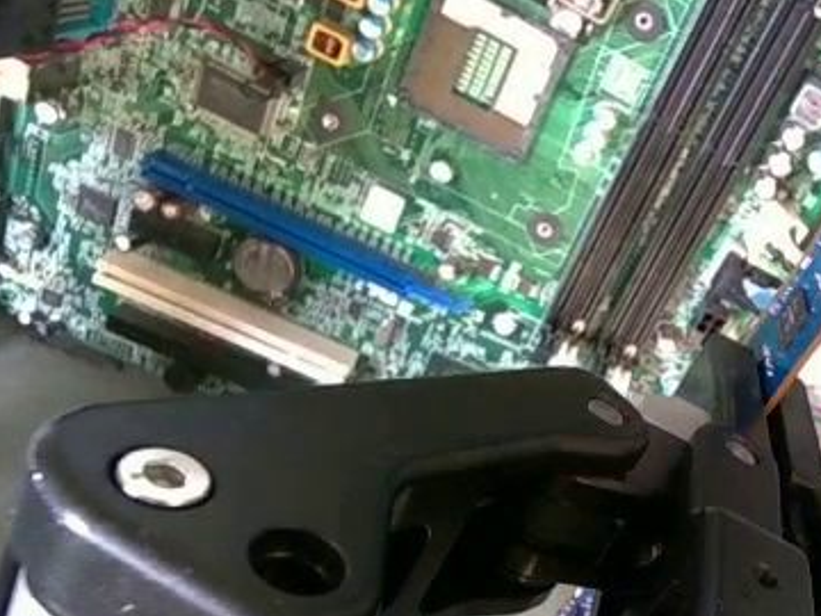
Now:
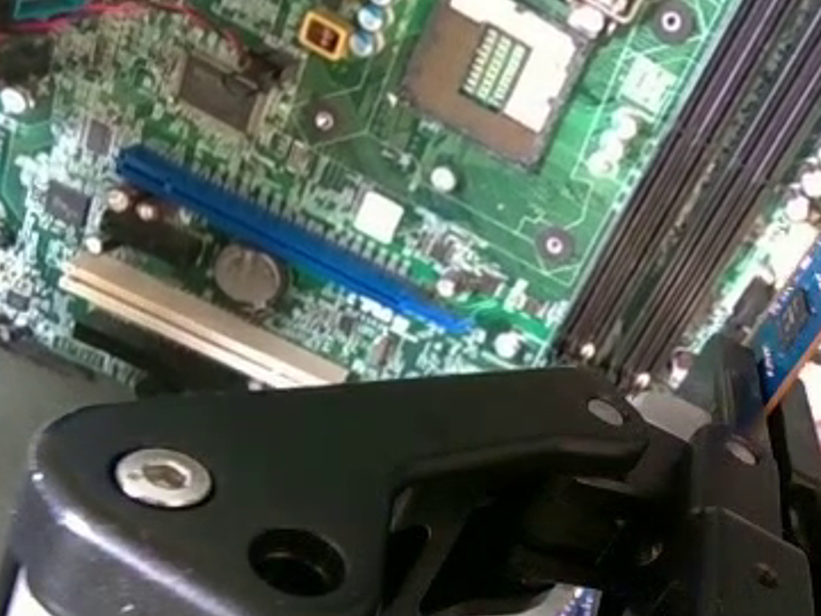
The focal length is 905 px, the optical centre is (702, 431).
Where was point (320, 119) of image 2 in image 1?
[326, 121]
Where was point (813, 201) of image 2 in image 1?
[779, 181]
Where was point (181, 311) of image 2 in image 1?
[204, 301]
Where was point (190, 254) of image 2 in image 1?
[210, 248]
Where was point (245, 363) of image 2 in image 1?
[264, 348]
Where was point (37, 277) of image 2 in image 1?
[69, 275]
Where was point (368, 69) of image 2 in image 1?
[369, 73]
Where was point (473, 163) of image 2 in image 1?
[467, 156]
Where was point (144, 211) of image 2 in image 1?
[168, 209]
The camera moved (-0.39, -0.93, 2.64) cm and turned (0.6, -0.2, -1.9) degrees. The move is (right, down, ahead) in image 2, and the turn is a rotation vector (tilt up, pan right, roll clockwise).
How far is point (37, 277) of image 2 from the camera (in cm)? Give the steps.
In image 1: (69, 275)
Lens distortion: too large to triangulate
Depth ≈ 28.9 cm
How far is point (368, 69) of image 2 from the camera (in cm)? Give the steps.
In image 1: (369, 73)
Lens distortion: small
Corrected for the turn = (369, 73) rotated by (-0.6, 0.2, 1.9) degrees = (386, 74)
Disparity in x = 386 − 368 = 18 px
Pixels from centre = 386 − 702 = -316 px
Depth = (focal length × move right − pixels from centre × move ahead) ÷ disparity = (905 × (-0.39) − (-316) × 2.64) ÷ 18 = (-352.95 − (-834.24)) ÷ 18 = 481.29 ÷ 18 = 26.7 cm
